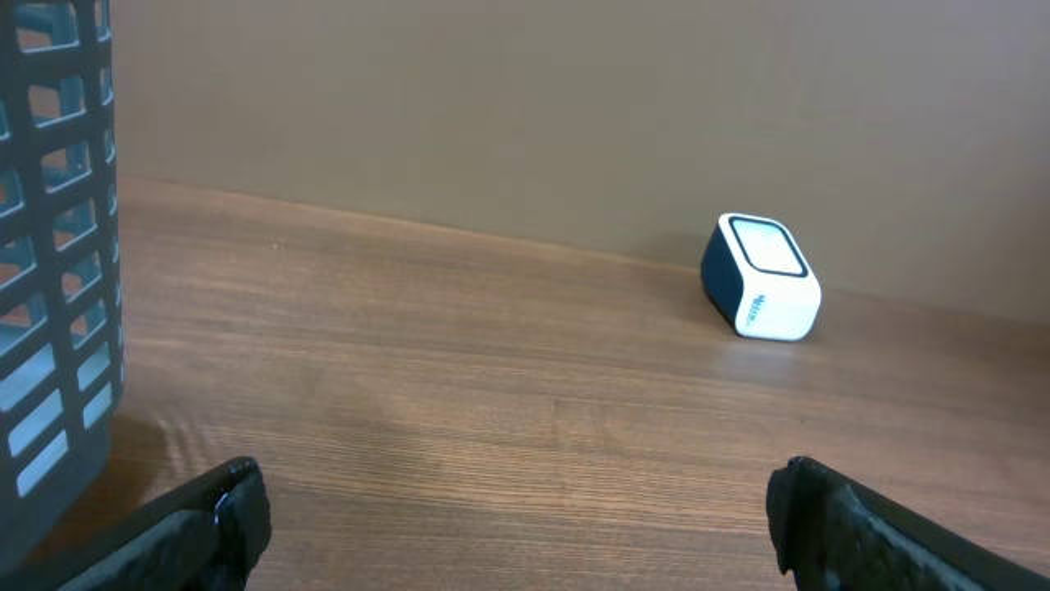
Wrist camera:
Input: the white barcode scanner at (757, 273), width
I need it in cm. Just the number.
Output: 11.8
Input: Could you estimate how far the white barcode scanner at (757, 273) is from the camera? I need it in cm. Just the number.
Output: 51.8
